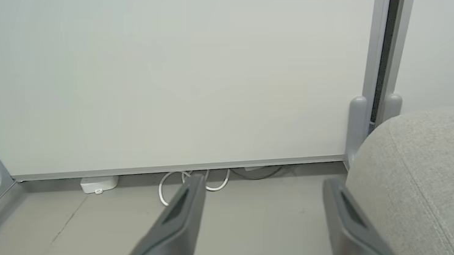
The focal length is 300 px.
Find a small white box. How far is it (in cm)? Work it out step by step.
Position in the image: (96, 185)
Edge pixels: (82, 186), (117, 184)
Span in pixels = √((117 - 82)² + (186 - 184)²) = 35 px
True span ≈ 9.7 cm
Distance = focal length × true span / span in pixels = 300 × 9.7 / 35 = 83.1 cm
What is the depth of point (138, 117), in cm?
71.1
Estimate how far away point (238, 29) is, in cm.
59.6
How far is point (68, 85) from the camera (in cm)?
65.7
